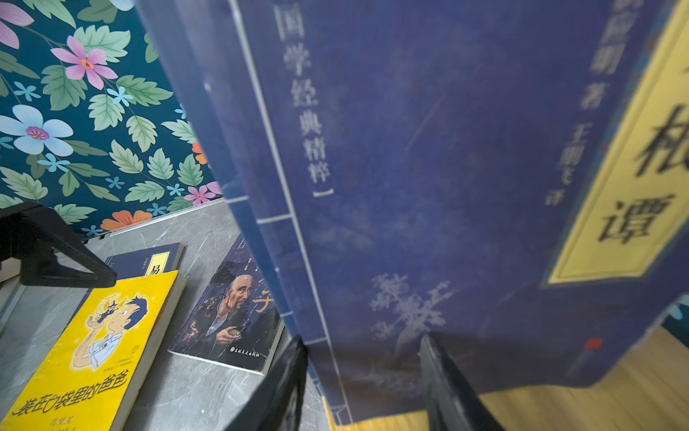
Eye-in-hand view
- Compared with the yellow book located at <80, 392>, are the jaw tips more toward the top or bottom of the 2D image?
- top
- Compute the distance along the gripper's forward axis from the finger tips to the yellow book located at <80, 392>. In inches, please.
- about 4.4 in
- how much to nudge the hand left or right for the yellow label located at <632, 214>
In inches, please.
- 3.1 in to the right
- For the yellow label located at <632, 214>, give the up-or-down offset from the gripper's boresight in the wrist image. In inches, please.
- 2.1 in up
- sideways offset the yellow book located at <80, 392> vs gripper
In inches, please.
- 13.3 in to the left
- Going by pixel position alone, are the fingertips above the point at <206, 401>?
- yes
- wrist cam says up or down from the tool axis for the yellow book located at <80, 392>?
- down
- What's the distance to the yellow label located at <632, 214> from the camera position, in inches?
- about 2.8 in
